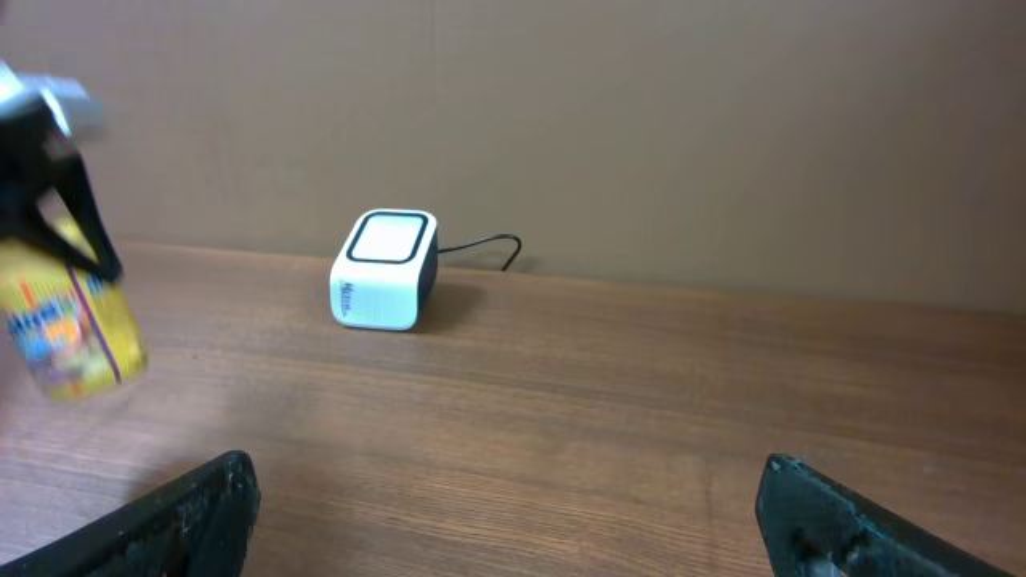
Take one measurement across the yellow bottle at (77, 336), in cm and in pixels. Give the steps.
True size ≈ 8.8 cm
Opposite edges: (37, 250), (102, 390)
Size in the image = √((102 - 37)² + (390 - 250)²) = 154 px
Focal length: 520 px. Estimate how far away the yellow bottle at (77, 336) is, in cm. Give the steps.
Depth = focal length × true size / size in the image = 520 × 8.8 / 154 = 29.7 cm
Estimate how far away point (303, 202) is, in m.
0.685
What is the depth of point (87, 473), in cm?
34.5
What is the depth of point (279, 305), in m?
0.568
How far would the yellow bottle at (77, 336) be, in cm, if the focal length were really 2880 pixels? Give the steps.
Depth = focal length × true size / size in the image = 2880 × 8.8 / 154 = 164.6 cm
